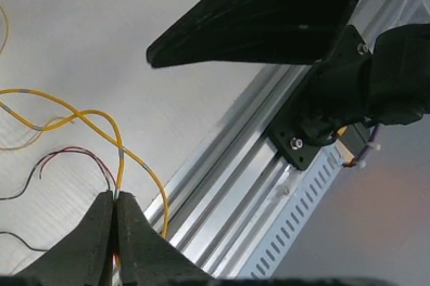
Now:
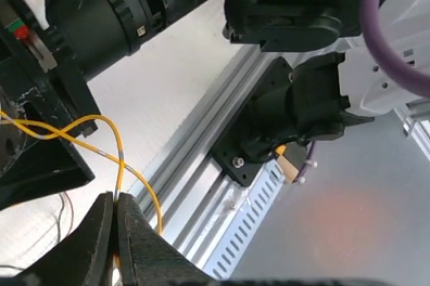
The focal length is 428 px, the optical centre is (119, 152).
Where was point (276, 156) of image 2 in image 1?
[335, 138]
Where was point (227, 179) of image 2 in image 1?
[282, 161]
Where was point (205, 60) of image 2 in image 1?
hidden
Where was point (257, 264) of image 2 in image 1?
[307, 253]
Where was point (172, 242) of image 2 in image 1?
[219, 228]
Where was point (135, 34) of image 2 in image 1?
moved
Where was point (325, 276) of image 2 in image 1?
[377, 267]
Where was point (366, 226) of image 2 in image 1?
[425, 215]
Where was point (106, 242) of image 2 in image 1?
on the gripper
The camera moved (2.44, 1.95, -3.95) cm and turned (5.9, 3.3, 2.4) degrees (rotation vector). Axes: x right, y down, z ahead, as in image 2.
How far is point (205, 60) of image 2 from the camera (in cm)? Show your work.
Match in image 1: hidden, so can't triangulate
Estimated depth ≈ 54.2 cm
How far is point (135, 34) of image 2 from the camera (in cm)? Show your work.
Match in image 1: it moved, so can't triangulate
Estimated depth ≈ 21.8 cm
